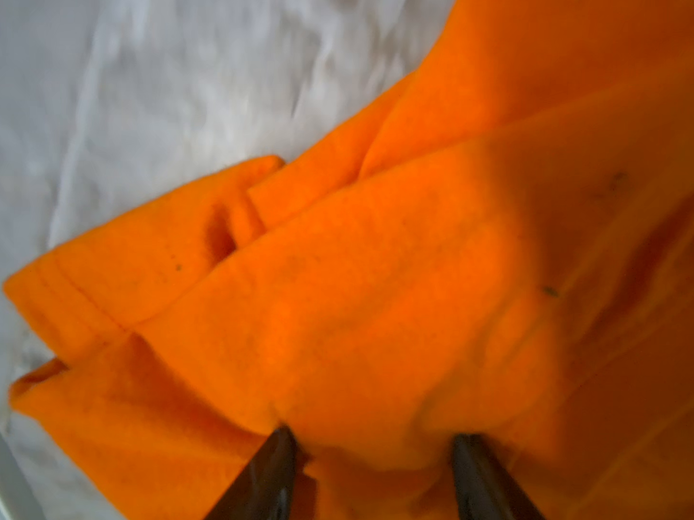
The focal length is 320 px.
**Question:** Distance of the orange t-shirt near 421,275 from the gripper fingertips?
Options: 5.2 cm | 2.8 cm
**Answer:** 5.2 cm

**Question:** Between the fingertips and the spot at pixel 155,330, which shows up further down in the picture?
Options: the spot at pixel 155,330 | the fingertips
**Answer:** the fingertips

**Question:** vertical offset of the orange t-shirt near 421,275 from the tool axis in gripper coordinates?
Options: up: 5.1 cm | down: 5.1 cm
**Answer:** up: 5.1 cm

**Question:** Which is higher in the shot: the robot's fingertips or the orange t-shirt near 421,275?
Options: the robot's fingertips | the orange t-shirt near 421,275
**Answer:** the orange t-shirt near 421,275

